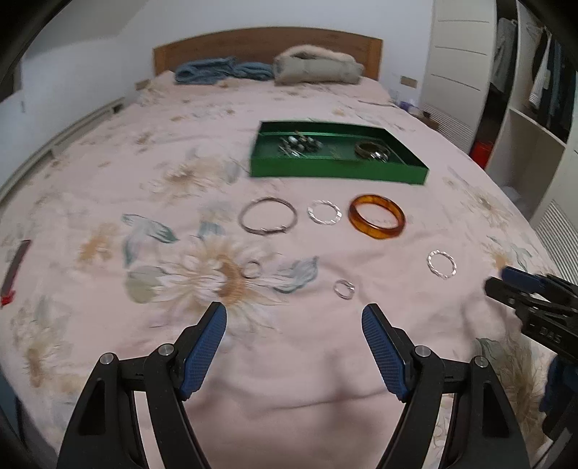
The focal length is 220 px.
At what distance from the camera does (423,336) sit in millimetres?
166

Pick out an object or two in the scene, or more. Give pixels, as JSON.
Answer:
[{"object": "thin silver bangle", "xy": [268, 215]}]

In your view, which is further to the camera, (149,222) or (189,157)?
(189,157)

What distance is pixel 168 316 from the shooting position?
6.52 inches

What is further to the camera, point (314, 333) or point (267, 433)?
point (314, 333)

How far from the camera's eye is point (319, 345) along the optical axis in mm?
162

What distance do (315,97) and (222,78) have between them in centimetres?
74.4

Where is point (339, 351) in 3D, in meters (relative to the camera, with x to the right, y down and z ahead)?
(0.036, 0.084, 0.159)

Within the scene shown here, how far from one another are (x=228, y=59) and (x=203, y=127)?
3.490ft

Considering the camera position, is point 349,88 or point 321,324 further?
point 349,88

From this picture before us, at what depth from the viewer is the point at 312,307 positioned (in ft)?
0.607

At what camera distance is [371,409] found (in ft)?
0.414

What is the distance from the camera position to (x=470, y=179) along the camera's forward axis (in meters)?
0.389

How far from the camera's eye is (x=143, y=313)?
16.2cm

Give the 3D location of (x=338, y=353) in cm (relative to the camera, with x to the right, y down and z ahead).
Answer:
(3.5, 8.5, 15.8)

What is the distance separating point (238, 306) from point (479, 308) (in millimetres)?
256

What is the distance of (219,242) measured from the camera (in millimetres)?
229

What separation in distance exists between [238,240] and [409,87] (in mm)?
2110
